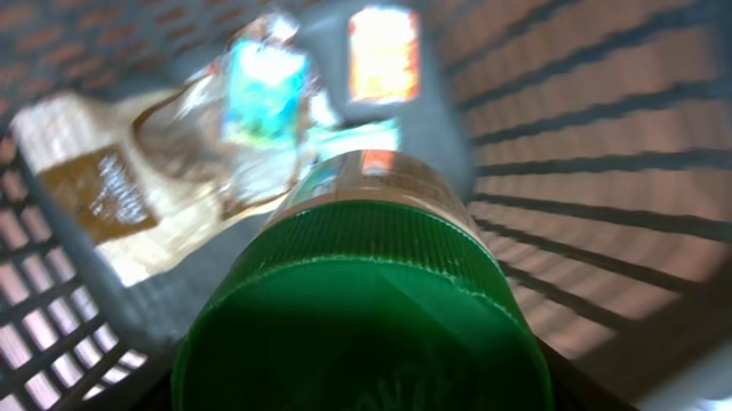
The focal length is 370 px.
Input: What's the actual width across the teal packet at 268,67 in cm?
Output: 5.3
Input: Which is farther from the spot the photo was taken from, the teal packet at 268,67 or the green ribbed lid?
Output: teal packet
